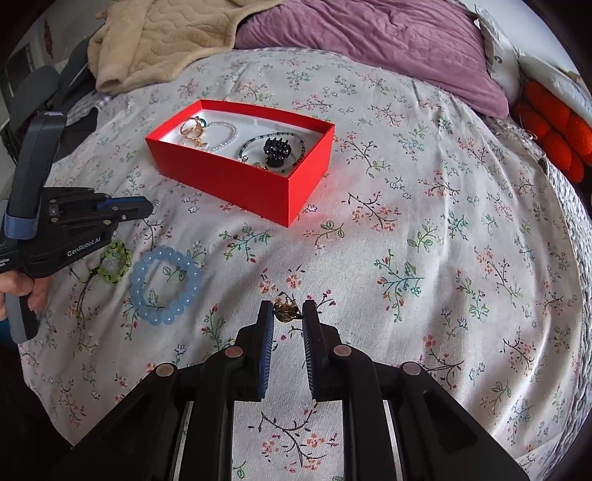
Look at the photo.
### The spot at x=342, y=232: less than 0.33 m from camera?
yes

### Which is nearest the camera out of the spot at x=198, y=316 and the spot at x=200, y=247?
The closer one is the spot at x=198, y=316.

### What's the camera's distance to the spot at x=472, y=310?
The depth is 0.145 m.

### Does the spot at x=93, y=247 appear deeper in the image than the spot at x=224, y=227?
no

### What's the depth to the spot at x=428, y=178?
It's 0.224 m away.

